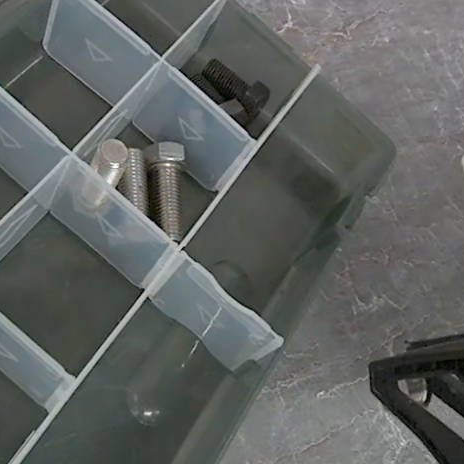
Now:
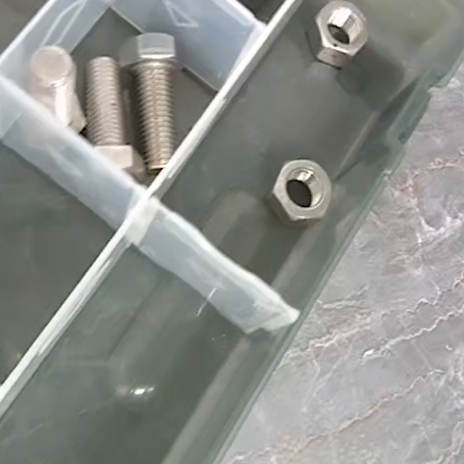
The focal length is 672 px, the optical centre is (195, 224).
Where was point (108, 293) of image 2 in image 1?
[132, 331]
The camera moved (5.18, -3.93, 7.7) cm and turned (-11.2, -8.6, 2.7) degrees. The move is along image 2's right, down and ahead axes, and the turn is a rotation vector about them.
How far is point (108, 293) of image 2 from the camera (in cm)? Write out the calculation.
Same point in image 1: (132, 331)
Lens distortion: small, but non-square pixels can throw off triangulation
Estimated depth ~ 26.1 cm
